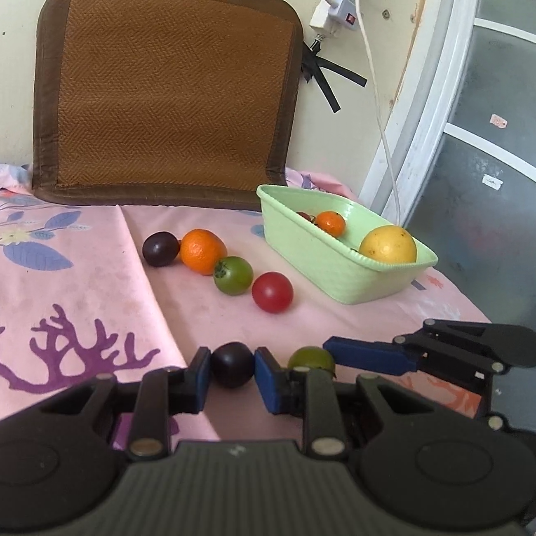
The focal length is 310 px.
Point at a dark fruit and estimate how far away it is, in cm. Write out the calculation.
Position in the image: (160, 248)
Edge pixels: (142, 249), (179, 249)
Span in the image = 179 - 142 = 37 px
Actual span: about 2.9 cm
Distance from the camera = focal length * actual span / span in the image = 310 * 2.9 / 37 = 24.3 cm
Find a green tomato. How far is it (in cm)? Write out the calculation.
Position in the image: (233, 275)
Edge pixels: (213, 276), (253, 276)
Span in the image = 253 - 213 = 40 px
Actual span: about 2.9 cm
Distance from the camera = focal length * actual span / span in the image = 310 * 2.9 / 40 = 22.5 cm
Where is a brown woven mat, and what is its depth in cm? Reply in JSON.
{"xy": [172, 103], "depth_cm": 35.8}
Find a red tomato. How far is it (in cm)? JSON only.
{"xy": [273, 292], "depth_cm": 21.2}
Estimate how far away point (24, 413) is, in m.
0.061
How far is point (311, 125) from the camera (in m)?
0.491
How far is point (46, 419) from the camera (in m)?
0.061
